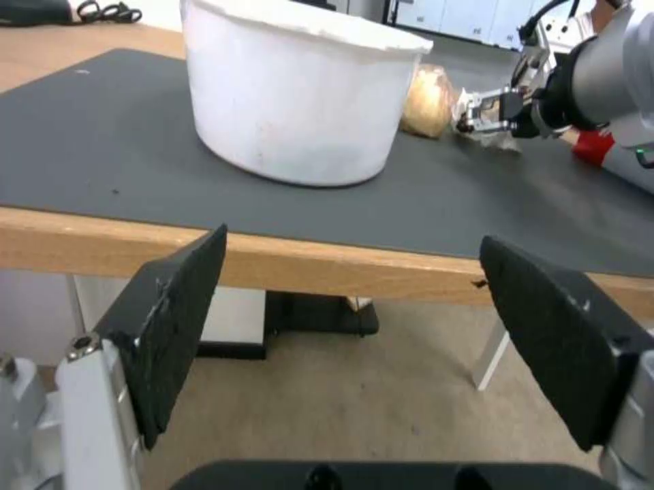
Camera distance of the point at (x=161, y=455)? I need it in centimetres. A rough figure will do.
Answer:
88 centimetres.
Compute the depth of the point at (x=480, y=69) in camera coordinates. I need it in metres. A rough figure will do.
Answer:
3.08 metres.
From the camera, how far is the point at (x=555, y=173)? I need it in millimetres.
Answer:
429 millimetres.
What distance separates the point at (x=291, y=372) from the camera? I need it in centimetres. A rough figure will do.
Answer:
114 centimetres.
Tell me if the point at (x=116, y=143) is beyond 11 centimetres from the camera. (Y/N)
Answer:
Y.
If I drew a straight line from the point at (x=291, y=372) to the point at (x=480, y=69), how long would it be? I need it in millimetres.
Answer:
2950 millimetres.
